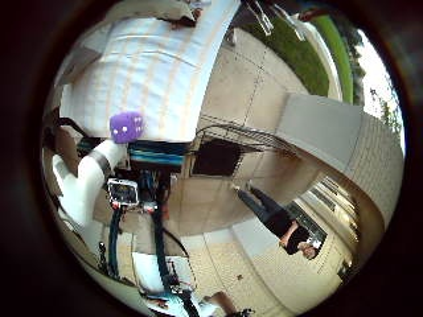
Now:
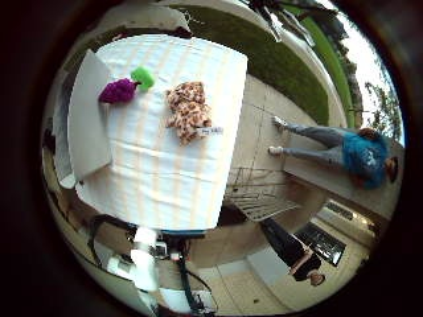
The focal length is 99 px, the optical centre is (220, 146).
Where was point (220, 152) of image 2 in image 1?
[206, 40]
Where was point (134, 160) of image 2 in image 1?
[122, 46]
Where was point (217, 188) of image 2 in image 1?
[198, 75]
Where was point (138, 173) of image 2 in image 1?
[120, 56]
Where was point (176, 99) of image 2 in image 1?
out of view
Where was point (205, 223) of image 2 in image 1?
[180, 130]
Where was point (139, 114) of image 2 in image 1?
out of view
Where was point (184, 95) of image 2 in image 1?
out of view
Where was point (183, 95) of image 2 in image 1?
out of view
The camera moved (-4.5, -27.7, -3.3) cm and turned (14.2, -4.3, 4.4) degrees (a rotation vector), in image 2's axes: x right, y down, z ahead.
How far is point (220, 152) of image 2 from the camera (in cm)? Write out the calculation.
Same point in image 1: (206, 40)
Lens distortion: too large to triangulate
Depth ≈ 31.3 cm
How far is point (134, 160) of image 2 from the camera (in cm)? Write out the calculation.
Same point in image 1: (122, 46)
Lens distortion: too large to triangulate
Depth ≈ 22.9 cm
